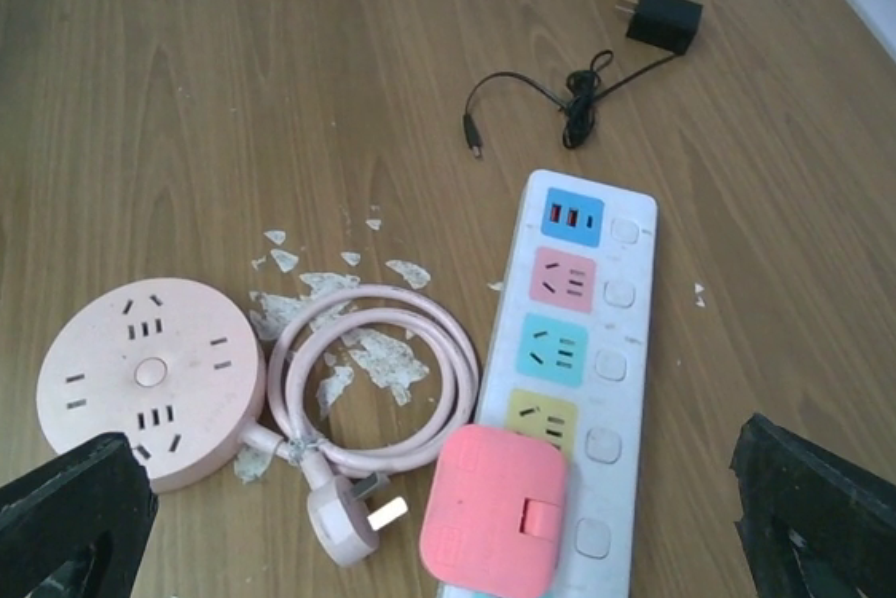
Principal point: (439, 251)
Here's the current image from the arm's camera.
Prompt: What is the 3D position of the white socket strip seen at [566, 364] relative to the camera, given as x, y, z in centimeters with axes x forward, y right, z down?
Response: (31.5, 6.4, 5.7)

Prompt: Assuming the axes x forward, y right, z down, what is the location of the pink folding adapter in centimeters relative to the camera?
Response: (26.0, 2.3, 10.7)

